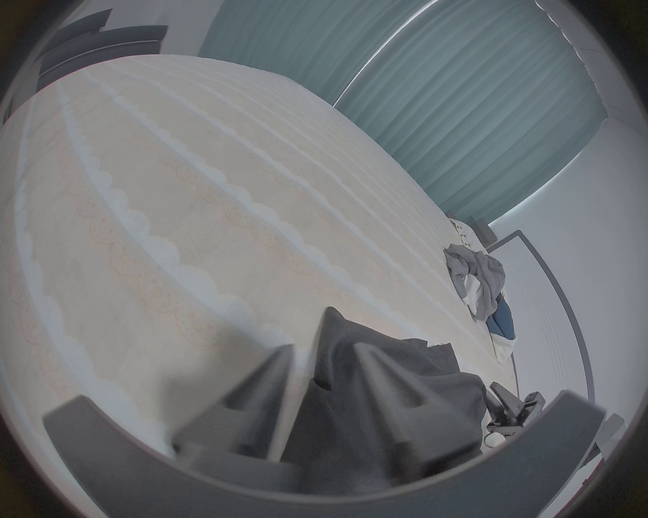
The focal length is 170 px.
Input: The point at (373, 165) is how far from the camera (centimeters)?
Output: 45.1 cm.
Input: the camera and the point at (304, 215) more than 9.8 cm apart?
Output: Yes.
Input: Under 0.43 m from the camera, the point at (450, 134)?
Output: No.
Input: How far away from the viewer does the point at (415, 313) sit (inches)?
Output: 7.7 in.
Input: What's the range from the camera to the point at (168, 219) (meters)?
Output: 0.090 m.
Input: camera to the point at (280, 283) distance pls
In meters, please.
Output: 0.117 m.
